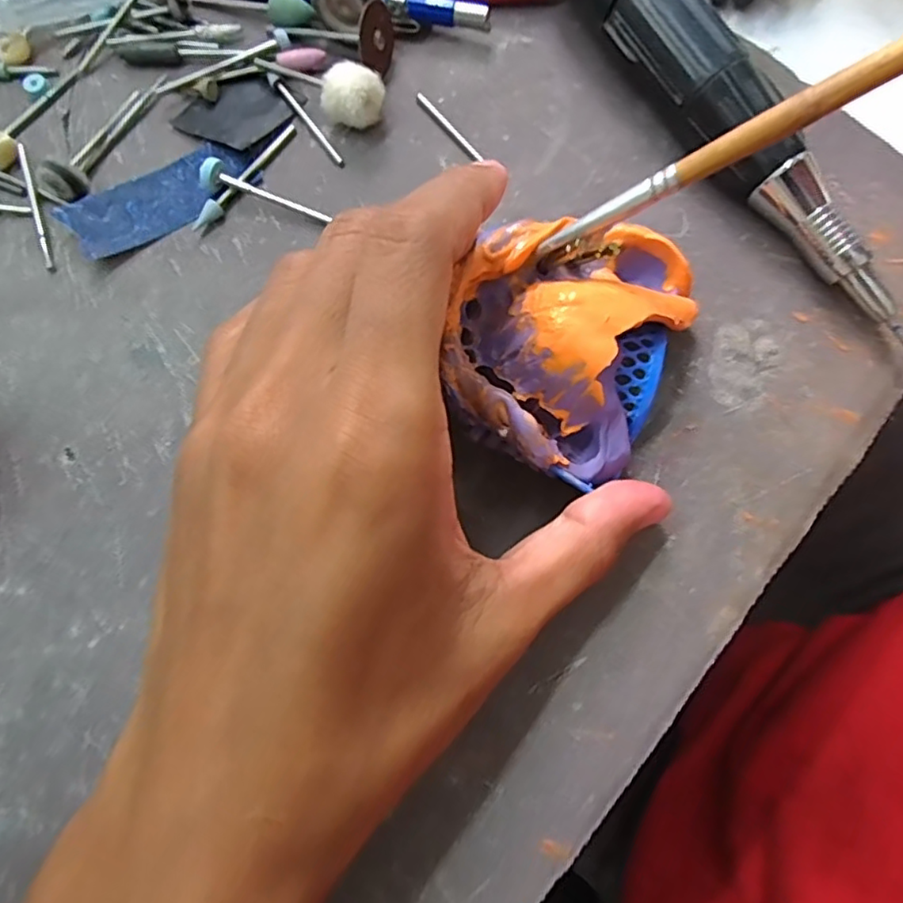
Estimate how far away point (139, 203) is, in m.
0.186
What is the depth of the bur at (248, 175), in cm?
19.2
